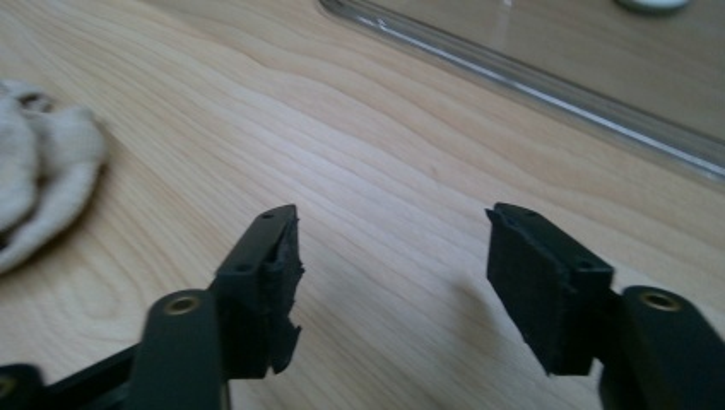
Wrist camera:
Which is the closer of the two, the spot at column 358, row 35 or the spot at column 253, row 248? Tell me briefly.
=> The spot at column 253, row 248 sits closer.
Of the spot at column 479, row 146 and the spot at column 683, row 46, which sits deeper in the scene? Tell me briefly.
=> Probably the spot at column 683, row 46.
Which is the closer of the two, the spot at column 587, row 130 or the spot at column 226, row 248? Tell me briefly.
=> The spot at column 226, row 248 is in front.
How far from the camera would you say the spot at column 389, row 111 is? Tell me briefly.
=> Estimated at 15.6 cm.
